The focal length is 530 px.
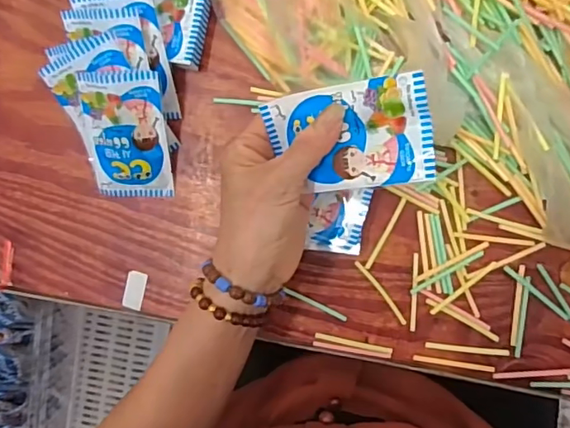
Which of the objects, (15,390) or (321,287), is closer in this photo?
(321,287)

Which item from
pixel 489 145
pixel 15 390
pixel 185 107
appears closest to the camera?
pixel 489 145

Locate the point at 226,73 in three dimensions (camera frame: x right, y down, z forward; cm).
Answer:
(-4.8, -11.6, 43.4)

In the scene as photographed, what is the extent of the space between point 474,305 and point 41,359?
45.3 centimetres

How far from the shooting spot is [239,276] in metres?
0.323

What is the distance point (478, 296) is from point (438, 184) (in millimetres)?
93

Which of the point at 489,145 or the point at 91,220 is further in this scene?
the point at 91,220

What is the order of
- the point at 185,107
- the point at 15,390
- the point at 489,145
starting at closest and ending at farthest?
the point at 489,145 → the point at 185,107 → the point at 15,390

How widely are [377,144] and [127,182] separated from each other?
0.731ft

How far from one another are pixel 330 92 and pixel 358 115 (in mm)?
23

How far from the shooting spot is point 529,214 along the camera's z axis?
15.89 inches

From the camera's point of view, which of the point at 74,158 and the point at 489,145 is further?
the point at 74,158

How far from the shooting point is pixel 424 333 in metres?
0.422

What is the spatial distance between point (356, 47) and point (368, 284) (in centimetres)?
18.7

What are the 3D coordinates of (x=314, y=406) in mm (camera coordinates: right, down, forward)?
(25, 164, 449)

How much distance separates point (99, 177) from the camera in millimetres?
445

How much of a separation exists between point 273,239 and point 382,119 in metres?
0.097

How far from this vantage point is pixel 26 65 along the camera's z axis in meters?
0.459

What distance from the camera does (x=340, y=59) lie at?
41.2 centimetres

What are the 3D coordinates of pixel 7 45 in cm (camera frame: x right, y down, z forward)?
(-24.4, -14.8, 46.2)

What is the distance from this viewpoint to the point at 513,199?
0.405 metres

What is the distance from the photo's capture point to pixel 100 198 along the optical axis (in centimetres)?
45.1

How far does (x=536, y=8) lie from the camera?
386mm
